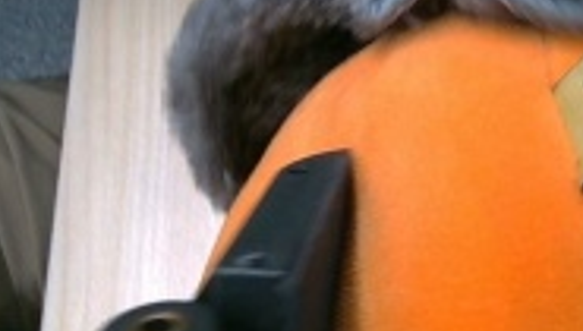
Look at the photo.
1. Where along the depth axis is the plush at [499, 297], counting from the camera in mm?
75
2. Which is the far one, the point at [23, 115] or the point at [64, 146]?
point at [23, 115]
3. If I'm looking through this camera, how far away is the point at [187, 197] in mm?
226
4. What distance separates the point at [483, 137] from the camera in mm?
85
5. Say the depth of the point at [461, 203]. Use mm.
81
